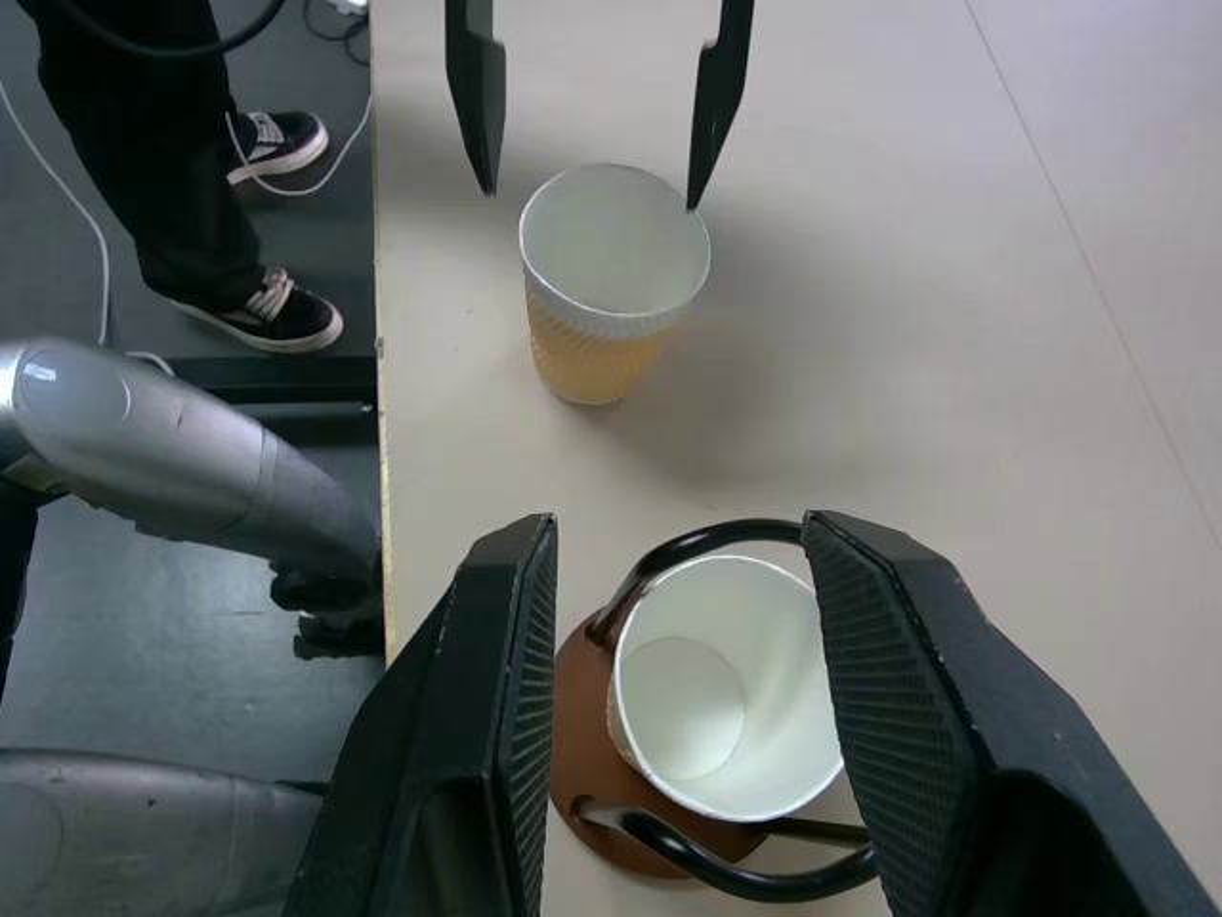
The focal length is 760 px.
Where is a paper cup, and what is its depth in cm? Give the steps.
Position in the image: (613, 243)
Opposite edges: (605, 165), (631, 391)
Span in pixels = √((631 - 605)² + (391 - 165)²) = 227 px
Physical span ≈ 9.8 cm
Distance = focal length · physical span / span in pixels = 760 · 9.8 / 227 = 32.8 cm
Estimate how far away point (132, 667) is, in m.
0.937
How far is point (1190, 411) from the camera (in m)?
0.405
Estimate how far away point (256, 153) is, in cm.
108.5
